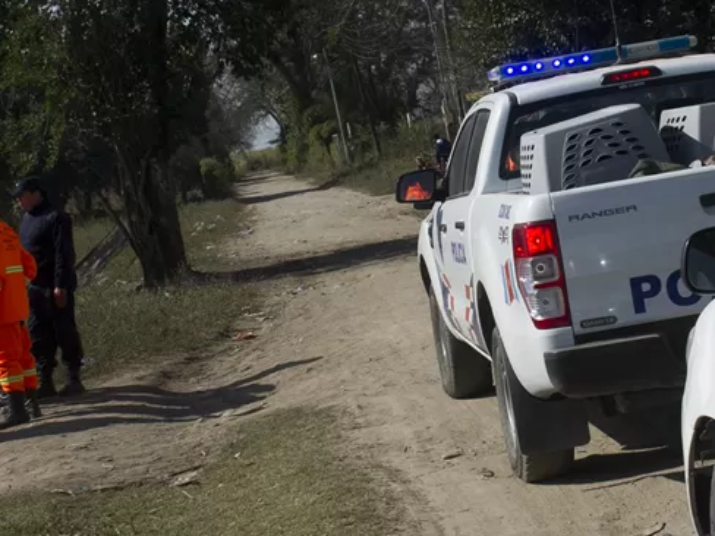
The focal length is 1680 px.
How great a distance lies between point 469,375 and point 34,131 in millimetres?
16110

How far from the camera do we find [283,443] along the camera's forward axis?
36.8 ft

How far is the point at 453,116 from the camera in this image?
50893mm

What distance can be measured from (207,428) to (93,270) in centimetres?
2268

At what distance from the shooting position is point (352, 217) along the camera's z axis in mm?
37227

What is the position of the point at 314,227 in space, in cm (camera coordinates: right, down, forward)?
(-93, -86, 3594)

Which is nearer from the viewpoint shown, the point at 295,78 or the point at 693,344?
the point at 693,344

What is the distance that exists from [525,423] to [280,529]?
134cm

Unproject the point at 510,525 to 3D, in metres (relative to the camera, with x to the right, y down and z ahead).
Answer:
(0.70, 1.21, 8.11)

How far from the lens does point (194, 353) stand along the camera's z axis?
683 inches

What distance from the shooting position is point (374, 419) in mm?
11520

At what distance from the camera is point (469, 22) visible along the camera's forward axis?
112 feet

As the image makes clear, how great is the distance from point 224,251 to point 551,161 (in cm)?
2516

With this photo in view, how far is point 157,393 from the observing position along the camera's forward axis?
14687mm

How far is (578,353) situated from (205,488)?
3315 millimetres

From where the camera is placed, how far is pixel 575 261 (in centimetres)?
775

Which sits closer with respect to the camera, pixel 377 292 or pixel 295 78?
pixel 377 292

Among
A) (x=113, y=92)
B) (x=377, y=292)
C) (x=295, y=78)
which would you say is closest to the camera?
(x=377, y=292)

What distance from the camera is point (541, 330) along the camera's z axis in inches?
308

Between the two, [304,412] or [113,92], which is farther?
[113,92]

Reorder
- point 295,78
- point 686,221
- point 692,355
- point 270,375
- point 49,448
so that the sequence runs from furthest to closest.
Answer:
point 295,78 > point 270,375 > point 49,448 > point 686,221 > point 692,355

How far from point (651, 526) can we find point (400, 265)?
620 inches

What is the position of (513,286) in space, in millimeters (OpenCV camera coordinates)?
(720, 85, 8101)
